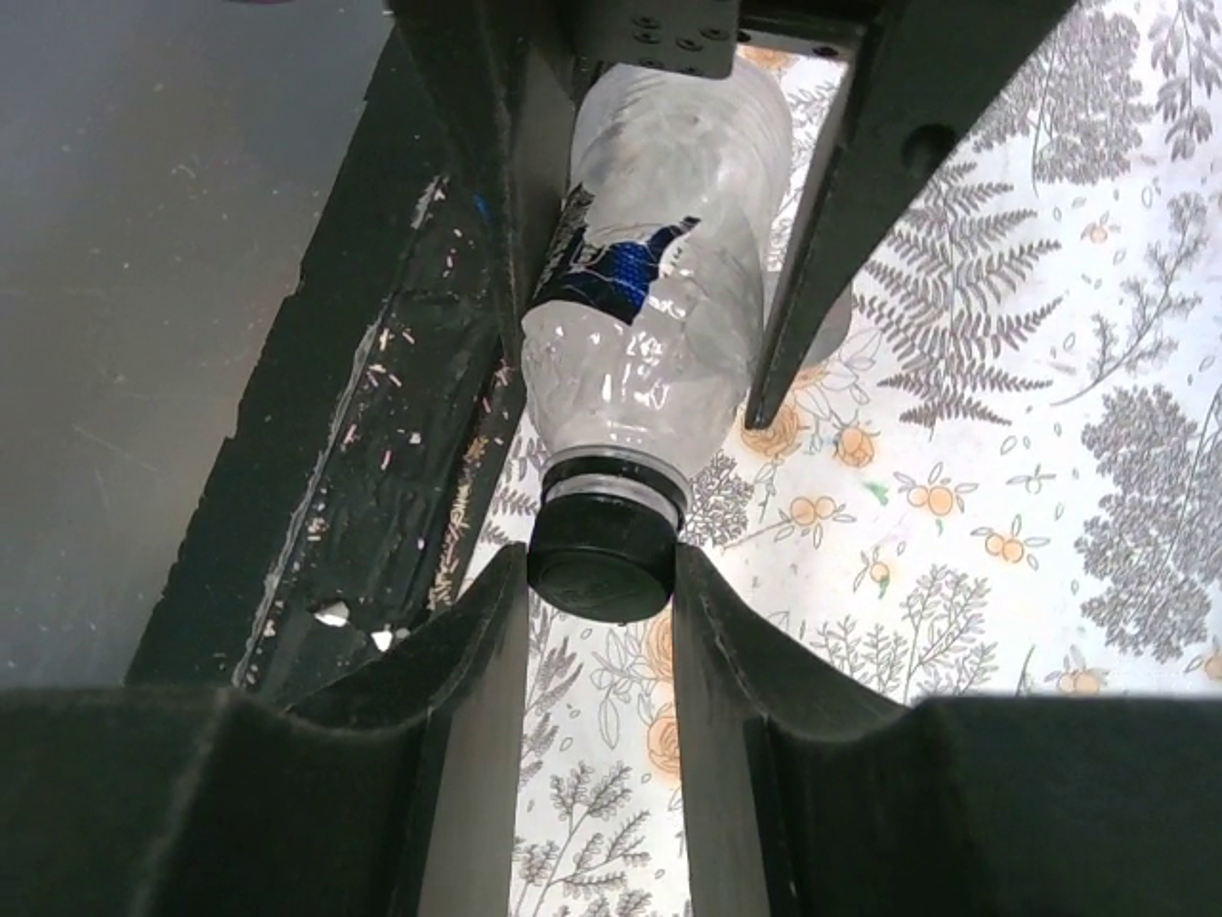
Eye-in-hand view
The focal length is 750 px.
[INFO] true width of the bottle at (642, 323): 5.0 cm
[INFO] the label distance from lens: 15.4 cm
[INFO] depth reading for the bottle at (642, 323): 15.1 cm
